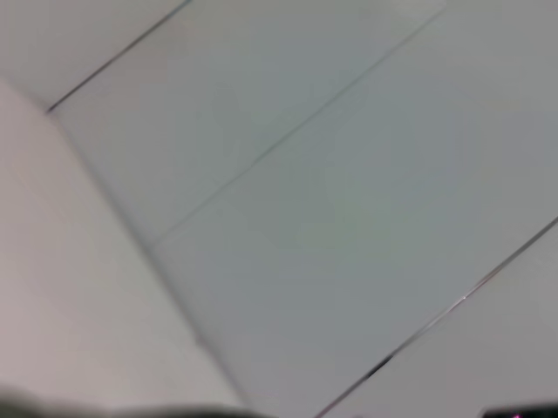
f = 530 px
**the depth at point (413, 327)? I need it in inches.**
28.9

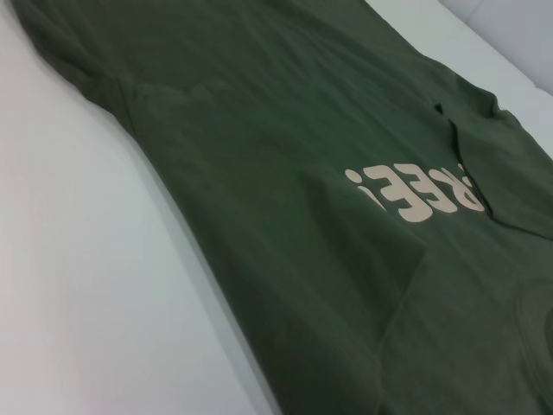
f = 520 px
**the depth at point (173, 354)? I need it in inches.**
7.9

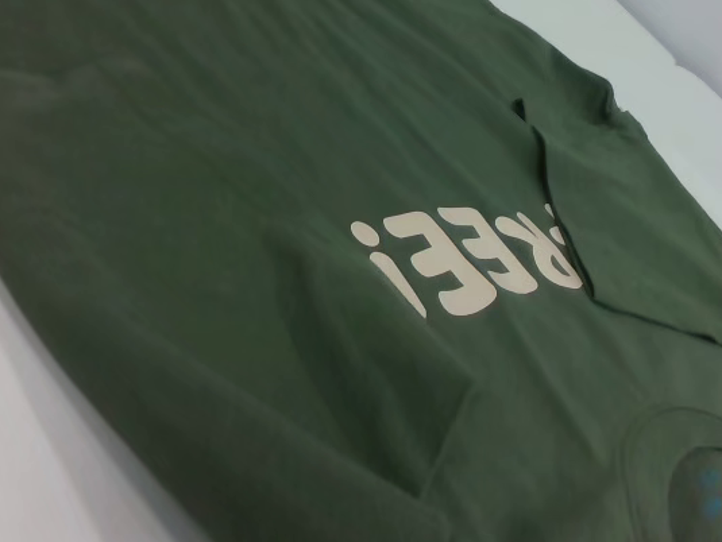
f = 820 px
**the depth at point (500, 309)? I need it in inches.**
13.8

